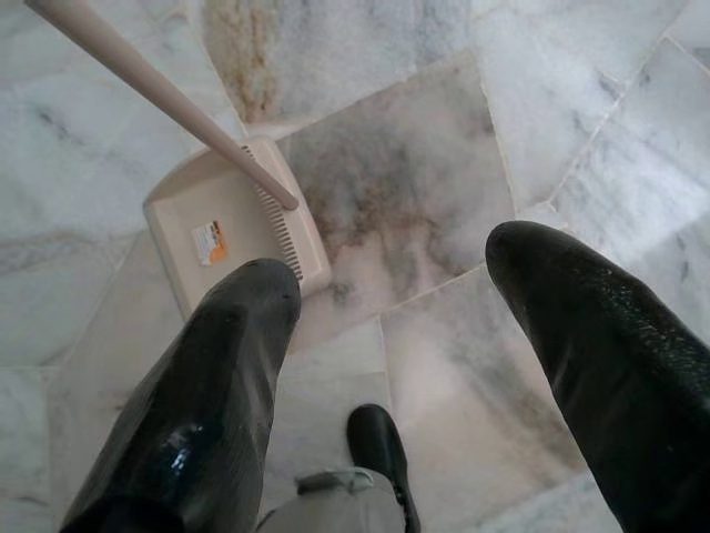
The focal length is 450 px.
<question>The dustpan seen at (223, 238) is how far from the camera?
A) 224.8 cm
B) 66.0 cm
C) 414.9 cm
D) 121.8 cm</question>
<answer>B</answer>
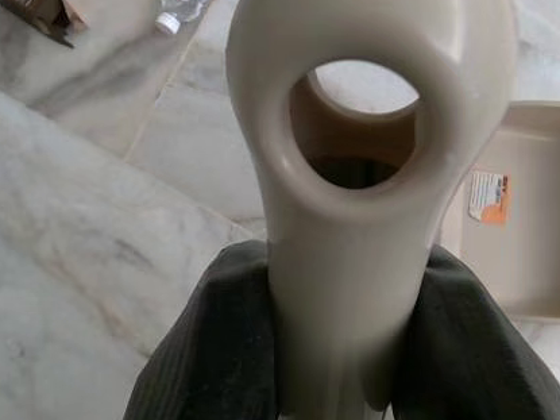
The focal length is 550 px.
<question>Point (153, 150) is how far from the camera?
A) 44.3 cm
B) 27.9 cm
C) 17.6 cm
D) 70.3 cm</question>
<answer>D</answer>
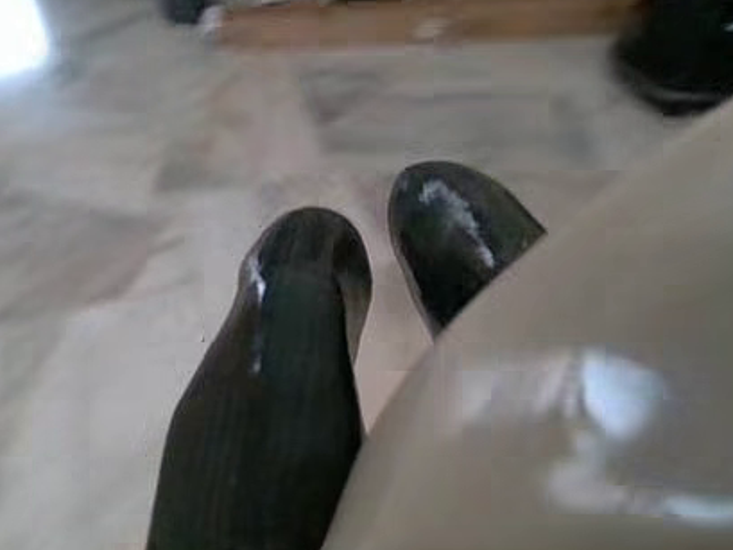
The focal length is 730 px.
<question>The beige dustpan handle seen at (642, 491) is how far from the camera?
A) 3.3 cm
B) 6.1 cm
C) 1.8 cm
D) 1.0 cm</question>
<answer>B</answer>
